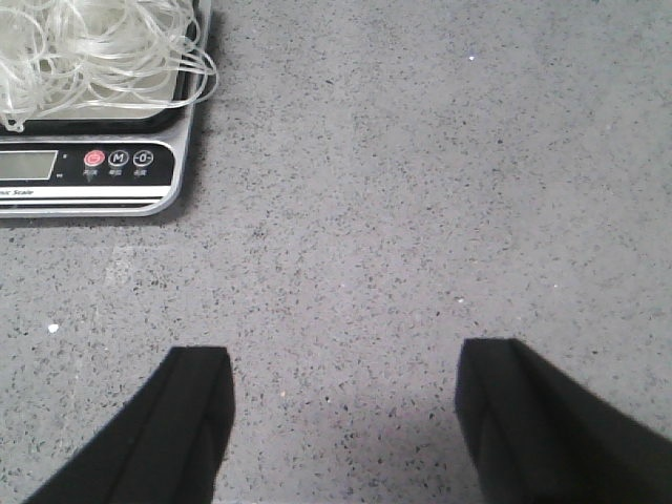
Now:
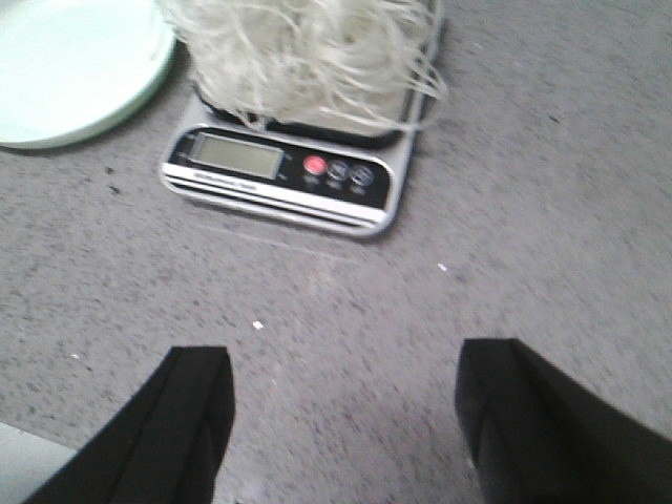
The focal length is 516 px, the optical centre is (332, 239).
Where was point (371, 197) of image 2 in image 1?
[155, 176]
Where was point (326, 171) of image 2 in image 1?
[105, 161]
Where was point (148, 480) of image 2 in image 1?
on the gripper
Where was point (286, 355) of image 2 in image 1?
[86, 348]
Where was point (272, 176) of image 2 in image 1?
[49, 177]
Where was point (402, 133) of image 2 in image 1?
[180, 112]
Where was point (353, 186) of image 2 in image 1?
[134, 169]
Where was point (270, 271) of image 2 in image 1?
[63, 271]
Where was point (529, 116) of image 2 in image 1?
[306, 82]
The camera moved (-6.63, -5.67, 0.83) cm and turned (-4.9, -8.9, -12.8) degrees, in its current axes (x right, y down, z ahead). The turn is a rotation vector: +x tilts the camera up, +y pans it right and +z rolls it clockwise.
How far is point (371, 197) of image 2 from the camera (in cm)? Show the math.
Same point in image 1: (155, 176)
Lens distortion: small
Without the rotation = (155, 176) rotated by (4.9, 8.9, 12.8) degrees = (260, 106)
Shift in x = 260 − 371 = -111 px
Pixels from centre = 260 − 332 = -72 px
Depth = (focal length × move right − pixels from centre × move ahead) ÷ shift = (516 × (-6.63) − (-72) × 0.83) ÷ (-111) = (-3421.08 − (-59.76)) ÷ (-111) = -3361.32 ÷ (-111) = 30.3 cm
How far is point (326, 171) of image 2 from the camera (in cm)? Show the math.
Same point in image 1: (105, 161)
Lens distortion: small
Without the rotation = (105, 161) rotated by (4.9, 8.9, 12.8) degrees = (218, 82)
Shift in x = 218 − 326 = -108 px
Pixels from centre = 218 − 332 = -114 px
Depth = (focal length × move right − pixels from centre × move ahead) ÷ shift = (516 × (-6.63) − (-114) × 0.83) ÷ (-108) = (-3421.08 − (-94.62)) ÷ (-108) = -3326.46 ÷ (-108) = 30.8 cm
